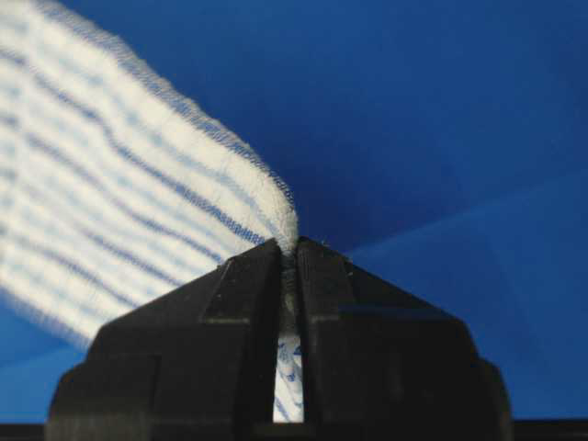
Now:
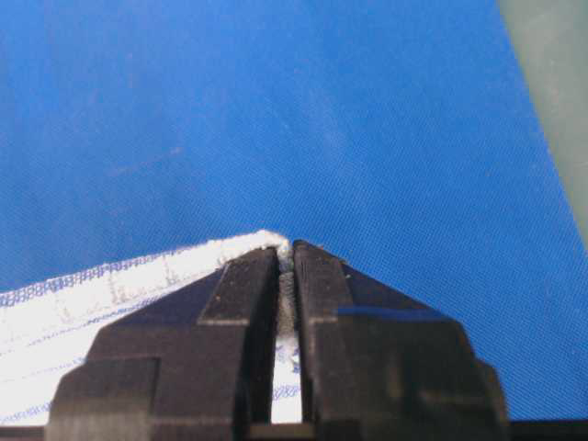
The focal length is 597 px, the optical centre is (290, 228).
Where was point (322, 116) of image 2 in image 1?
out of view
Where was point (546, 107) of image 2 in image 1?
out of view
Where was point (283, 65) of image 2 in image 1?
out of view
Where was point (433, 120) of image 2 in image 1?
out of view
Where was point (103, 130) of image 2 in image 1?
out of view
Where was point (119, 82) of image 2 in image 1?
out of view
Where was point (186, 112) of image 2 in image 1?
out of view
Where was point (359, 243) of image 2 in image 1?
[459, 26]
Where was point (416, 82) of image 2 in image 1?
out of view
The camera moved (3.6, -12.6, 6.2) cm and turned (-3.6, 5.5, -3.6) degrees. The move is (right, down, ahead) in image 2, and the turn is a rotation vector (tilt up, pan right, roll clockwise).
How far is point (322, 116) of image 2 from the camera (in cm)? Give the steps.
Match in image 1: out of view, so can't triangulate
Estimated depth: about 26.2 cm
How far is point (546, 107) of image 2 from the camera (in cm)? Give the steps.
Match in image 1: out of view, so can't triangulate
Estimated depth: about 27.2 cm
